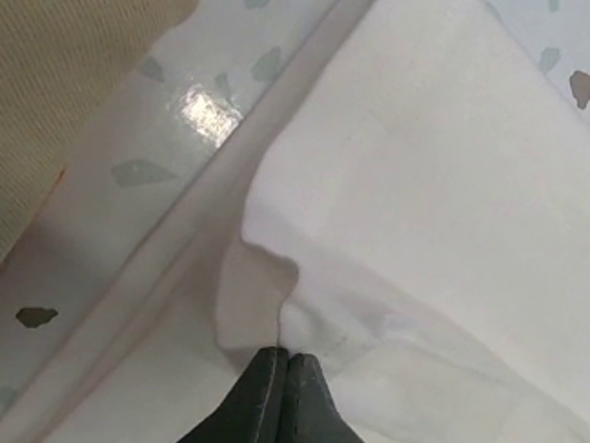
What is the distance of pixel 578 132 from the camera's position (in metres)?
0.206

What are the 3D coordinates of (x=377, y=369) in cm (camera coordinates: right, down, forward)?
(2.2, 4.0, 18.9)

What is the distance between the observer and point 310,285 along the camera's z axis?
0.182m

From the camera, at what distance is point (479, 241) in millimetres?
200

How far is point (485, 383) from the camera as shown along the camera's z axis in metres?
0.203

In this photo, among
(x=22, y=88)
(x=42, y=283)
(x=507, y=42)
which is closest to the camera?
(x=22, y=88)

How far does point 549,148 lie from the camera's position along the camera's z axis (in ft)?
0.668

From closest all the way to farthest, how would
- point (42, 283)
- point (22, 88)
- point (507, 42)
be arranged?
point (22, 88), point (42, 283), point (507, 42)

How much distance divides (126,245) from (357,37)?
3.06 inches

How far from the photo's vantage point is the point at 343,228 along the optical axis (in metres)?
0.188

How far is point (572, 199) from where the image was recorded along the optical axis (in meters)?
0.208

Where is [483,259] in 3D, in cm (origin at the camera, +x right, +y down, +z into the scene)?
(5.4, 1.1, 20.2)

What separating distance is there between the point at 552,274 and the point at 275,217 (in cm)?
8.8

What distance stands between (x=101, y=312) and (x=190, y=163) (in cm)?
4.2

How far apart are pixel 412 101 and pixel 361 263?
0.045 metres

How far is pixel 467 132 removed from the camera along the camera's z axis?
19.5 centimetres

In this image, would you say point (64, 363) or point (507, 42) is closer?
point (64, 363)

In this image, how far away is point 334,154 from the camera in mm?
184

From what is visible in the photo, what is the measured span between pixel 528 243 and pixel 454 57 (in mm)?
59

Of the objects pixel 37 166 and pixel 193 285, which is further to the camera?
pixel 193 285

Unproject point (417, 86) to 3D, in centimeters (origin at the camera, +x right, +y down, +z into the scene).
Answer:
(3.3, -3.6, 18.8)

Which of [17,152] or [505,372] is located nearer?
[17,152]

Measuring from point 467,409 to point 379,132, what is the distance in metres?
0.083
